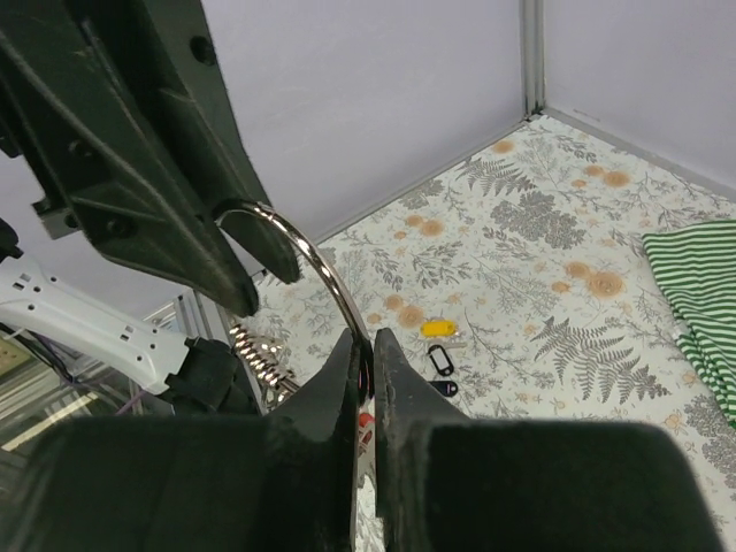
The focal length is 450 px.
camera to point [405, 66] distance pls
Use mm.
763 millimeters

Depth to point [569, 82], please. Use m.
0.827 meters

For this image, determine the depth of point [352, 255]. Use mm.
769 millimeters

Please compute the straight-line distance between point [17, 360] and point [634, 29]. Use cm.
112.1 centimeters

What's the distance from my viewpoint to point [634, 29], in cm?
66.0 centimeters

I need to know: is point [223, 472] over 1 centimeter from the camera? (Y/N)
Y

